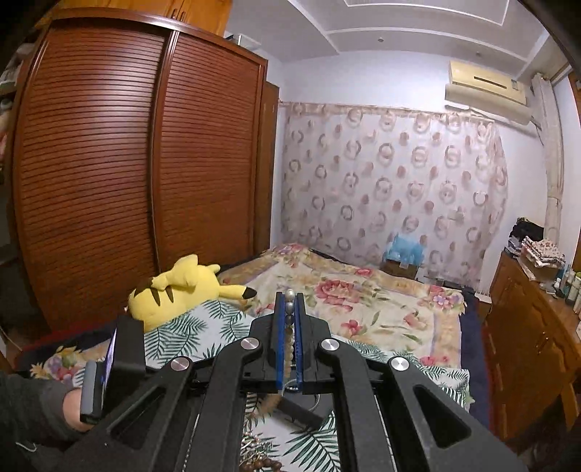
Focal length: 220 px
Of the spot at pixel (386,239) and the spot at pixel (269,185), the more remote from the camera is the spot at pixel (269,185).
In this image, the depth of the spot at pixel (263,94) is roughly 1.28 m.
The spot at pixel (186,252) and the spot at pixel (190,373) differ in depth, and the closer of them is the spot at pixel (190,373).
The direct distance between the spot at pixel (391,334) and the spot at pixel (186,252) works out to 1.10 m.
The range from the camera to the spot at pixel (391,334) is 0.87 m.
